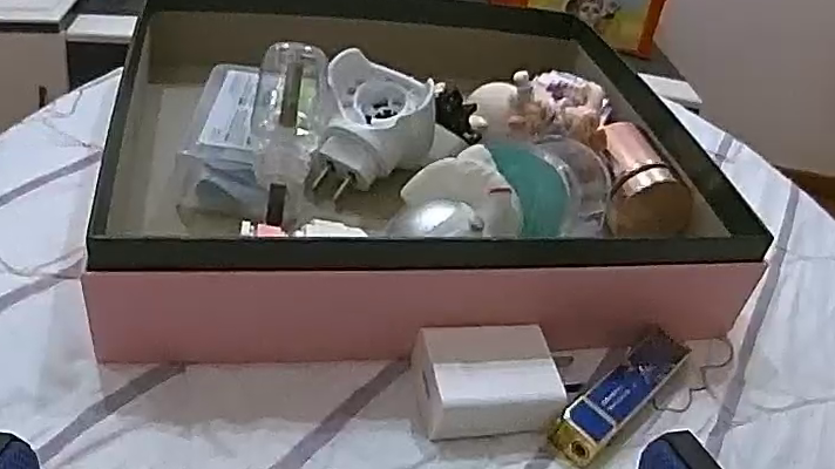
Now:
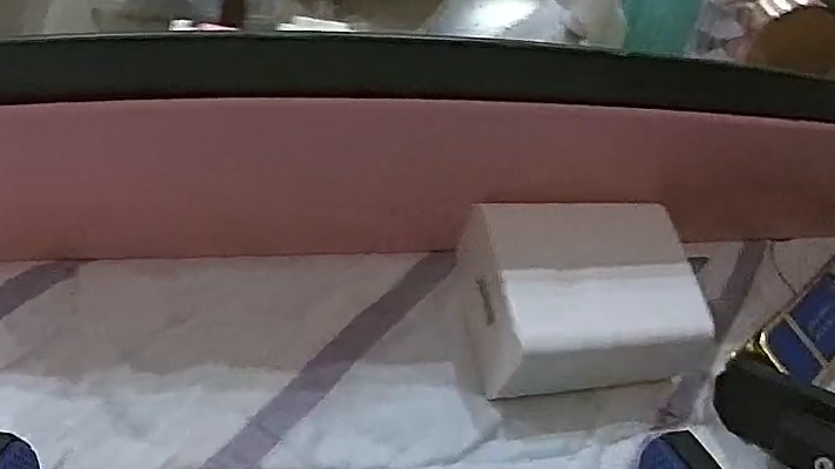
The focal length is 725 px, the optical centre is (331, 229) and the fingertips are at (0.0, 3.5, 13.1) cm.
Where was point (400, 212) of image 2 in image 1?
[376, 334]
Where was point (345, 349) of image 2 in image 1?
[346, 411]
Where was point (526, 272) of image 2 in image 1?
[448, 365]
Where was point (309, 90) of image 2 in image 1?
[322, 267]
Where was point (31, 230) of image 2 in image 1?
[159, 345]
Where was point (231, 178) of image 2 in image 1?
[279, 315]
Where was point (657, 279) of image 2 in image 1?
[532, 368]
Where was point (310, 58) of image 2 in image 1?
[324, 250]
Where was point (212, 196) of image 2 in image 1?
[268, 325]
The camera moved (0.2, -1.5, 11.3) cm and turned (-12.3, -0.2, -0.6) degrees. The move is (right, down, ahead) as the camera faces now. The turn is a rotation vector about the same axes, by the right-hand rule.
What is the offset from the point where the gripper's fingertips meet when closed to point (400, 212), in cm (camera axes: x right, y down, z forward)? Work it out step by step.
In image 1: (376, 334)
Lens distortion: small
Corrected for the turn = (376, 334) rotated by (12.3, 0.2, 0.6) degrees = (378, 178)
Shift in y = 178 − 212 = -34 px
Pixels from centre = 178 − 229 = -51 px
Depth = (focal length × move down − pixels from centre × move ahead) / shift = (725 × (-1.5) − (-51) × 11.3) / (-34) = (-1087.5 − (-576.3)) / (-34) = -511.2 / (-34) = 15.0 cm
Right of the camera = (x − centre x) × depth / focal length = (400 − 331) × 15.0 / 725 = 1.4 cm
Down from the camera = (y − centre y) × depth / focal length = (212 − 229) × 15.0 / 725 = -0.4 cm
From the fingertips = (right, down, depth) − fingertips = (1.4, -0.4, 15.0) − (0.0, 3.5, 13.1) = (1.4, -3.9, 1.9) cm
Between the fingers? no
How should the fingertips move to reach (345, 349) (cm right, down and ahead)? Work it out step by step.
In image 1: (346, 411)
Lens distortion: small
Corrected for the turn = (346, 411) rotated by (12.3, 0.2, 0.6) degrees = (347, 252)
Shift in y = 252 − 349 = -97 px
Pixels from centre = 252 − 229 = 23 px
Depth = (focal length × move down − pixels from centre × move ahead) / shift = (725 × (-1.5) − 23 × 11.3) / (-97) = (-1087.5 − 259.9) / (-97) = -1347.4 / (-97) = 13.9 cm
Right of the camera = (x − centre x) × depth / focal length = (345 − 331) × 13.9 / 725 = 0.3 cm
Down from the camera = (y − centre y) × depth / focal length = (349 − 229) × 13.9 / 725 = 2.3 cm
From the fingertips = (right, down, depth) − fingertips = (0.3, 2.3, 13.9) − (0.0, 3.5, 13.1) = (0.3, -1.2, 0.8) cm
Between the fingers? maybe
